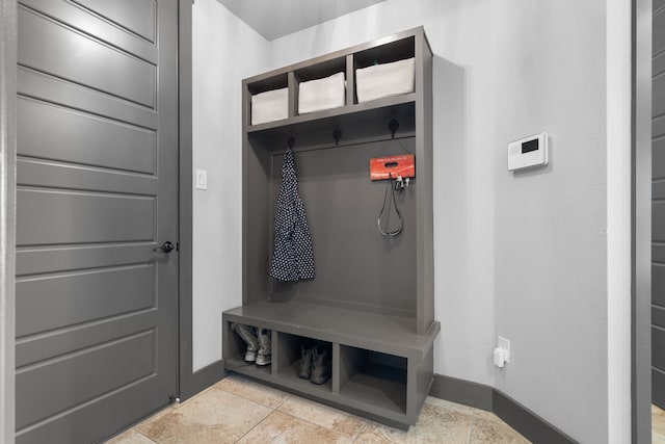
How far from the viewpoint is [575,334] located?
1.28 metres

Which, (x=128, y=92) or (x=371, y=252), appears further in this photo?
(x=371, y=252)

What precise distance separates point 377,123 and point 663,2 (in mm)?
1619

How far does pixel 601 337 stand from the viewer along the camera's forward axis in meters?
1.18

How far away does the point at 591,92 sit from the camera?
121 cm

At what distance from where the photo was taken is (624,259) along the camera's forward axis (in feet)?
3.67

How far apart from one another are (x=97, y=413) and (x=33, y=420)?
234 mm

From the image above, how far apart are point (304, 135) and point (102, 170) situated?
4.09 feet

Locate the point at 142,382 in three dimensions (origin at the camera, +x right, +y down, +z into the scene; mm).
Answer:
(-1005, 848, 1583)

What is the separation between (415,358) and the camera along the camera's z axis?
1438mm

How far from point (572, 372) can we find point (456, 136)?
4.21 ft

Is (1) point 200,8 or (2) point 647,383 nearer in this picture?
(2) point 647,383

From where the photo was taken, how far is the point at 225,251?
6.73 feet

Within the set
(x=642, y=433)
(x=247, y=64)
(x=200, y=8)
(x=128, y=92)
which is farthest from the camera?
(x=247, y=64)

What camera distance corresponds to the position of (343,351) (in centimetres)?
167

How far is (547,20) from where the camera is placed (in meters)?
1.40

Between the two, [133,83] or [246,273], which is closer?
[133,83]

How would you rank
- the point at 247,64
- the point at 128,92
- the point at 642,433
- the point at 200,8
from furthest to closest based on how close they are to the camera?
the point at 247,64 → the point at 200,8 → the point at 128,92 → the point at 642,433

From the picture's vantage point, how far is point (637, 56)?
42.2 inches

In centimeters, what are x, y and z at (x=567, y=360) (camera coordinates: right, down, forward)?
(103, 60, 130)

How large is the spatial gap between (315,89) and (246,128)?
59 centimetres

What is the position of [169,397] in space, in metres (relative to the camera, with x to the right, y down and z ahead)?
(-0.93, 1.00, 1.70)

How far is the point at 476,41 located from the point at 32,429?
9.28 feet
